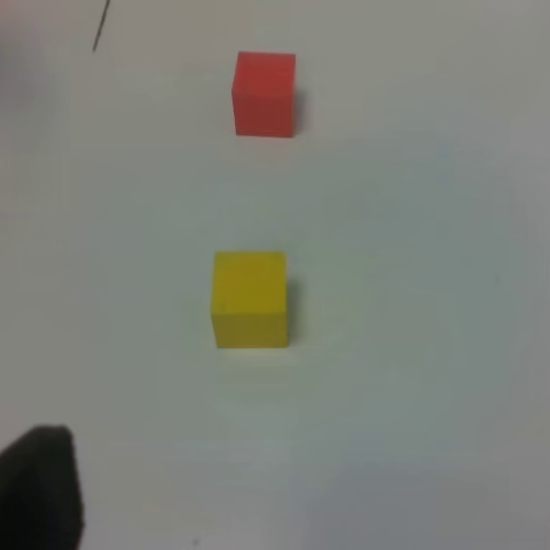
1. In which direction and by how much should the end effector translate sideways to align with the loose yellow cube at (249, 297) (cm)?
1.8 centimeters to the left
2. from the fingertips, is the loose red cube at (266, 93) under 20 centimeters away
[A] No
[B] Yes
A
3. What distance along the pointing axis separates the jaws from the loose yellow cube at (249, 297)?
[A] 22.4 centimeters
[B] 5.4 centimeters
[C] 11.0 centimeters
A
